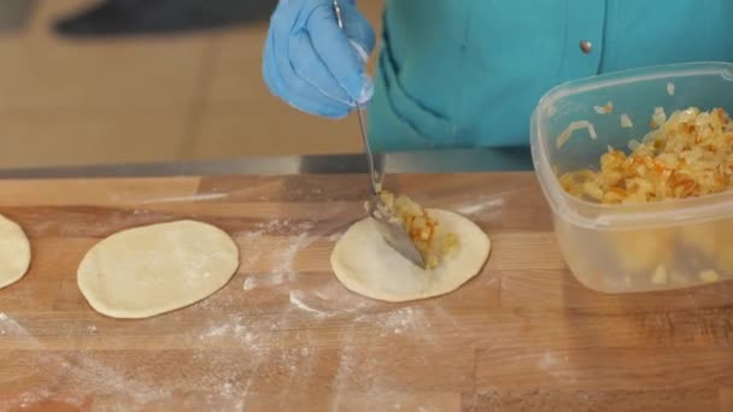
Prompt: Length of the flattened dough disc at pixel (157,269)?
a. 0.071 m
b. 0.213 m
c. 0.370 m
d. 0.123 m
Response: d.

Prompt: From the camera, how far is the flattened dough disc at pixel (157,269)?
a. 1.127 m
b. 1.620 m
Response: a.

